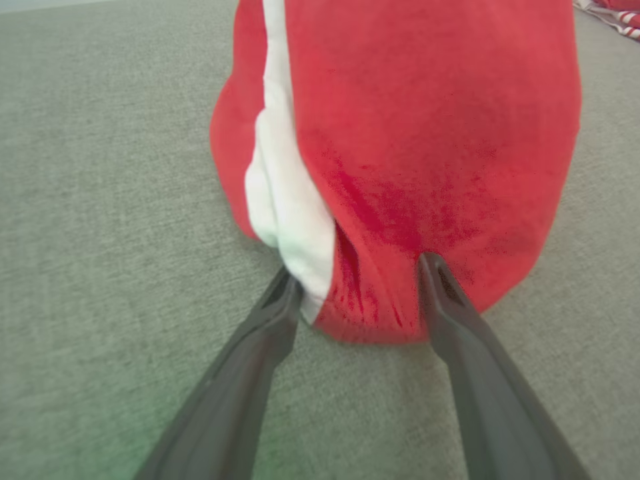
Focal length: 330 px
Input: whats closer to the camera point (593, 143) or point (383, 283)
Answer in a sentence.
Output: Pretty sure it's point (383, 283).
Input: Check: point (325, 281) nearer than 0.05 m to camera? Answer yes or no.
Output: No
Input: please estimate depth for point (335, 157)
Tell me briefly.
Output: Approximately 0.100 m.
